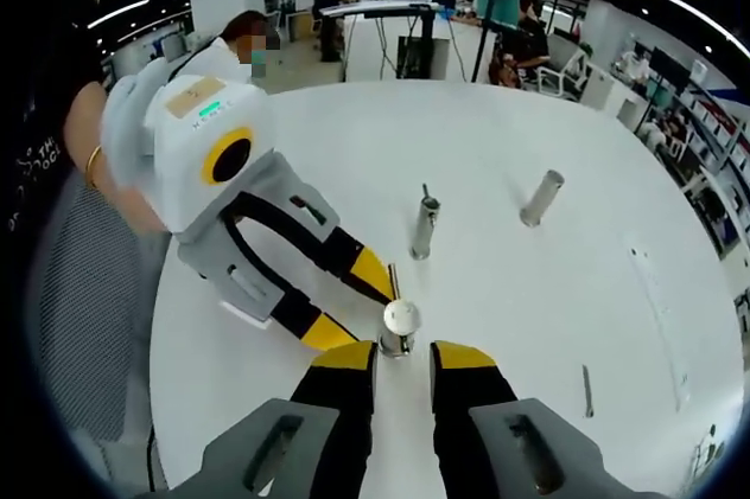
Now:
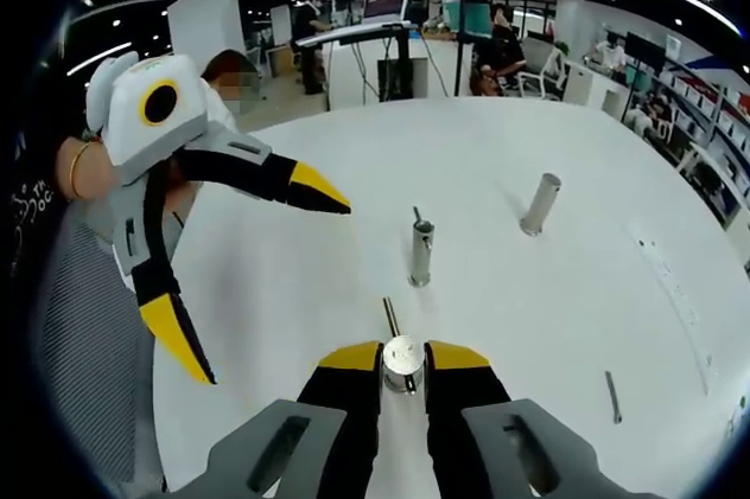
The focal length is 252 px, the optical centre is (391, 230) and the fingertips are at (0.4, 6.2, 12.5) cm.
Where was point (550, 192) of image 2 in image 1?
[552, 189]
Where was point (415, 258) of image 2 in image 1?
[419, 232]
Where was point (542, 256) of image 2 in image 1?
[537, 248]
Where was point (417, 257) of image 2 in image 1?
[420, 231]
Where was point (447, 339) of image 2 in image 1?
[445, 321]
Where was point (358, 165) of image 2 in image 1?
[372, 139]
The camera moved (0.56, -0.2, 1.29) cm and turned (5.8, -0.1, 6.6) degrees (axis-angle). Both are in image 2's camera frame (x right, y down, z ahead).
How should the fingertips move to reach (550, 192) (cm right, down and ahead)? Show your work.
Match in image 1: (552, 189)
Lens distortion: too large to triangulate
Estimated depth ≈ 19.2 cm
Right of the camera ≈ 14.3 cm
Down from the camera ≈ -3.4 cm
From the fingertips = (right, down, depth) - fingertips = (14.3, -3.4, 19.2) - (0.4, 6.2, 12.5) = (13.9, -9.6, 6.7) cm
Between the fingers? no
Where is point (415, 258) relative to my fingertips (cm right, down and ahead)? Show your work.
Match in image 1: (419, 232)
Lens distortion: small
Corrected for the turn = (419, 232) rotated by (-5.8, 0.1, -6.6) degrees = (421, 254)
Disparity in x = 421 - 415 = 6 px, too small to triangulate
Estimated depth ≈ 17.7 cm
Right of the camera = (x - centre x) × depth / focal length = (415 - 391) × 17.7 / 252 = 1.7 cm
Down from the camera = (y - centre y) × depth / focal length = (258 - 230) × 17.7 / 252 = 2.0 cm
From the fingertips = (right, down, depth) - fingertips = (1.7, 2.0, 17.7) - (0.4, 6.2, 12.5) = (1.3, -4.2, 5.2) cm
Between the fingers? no
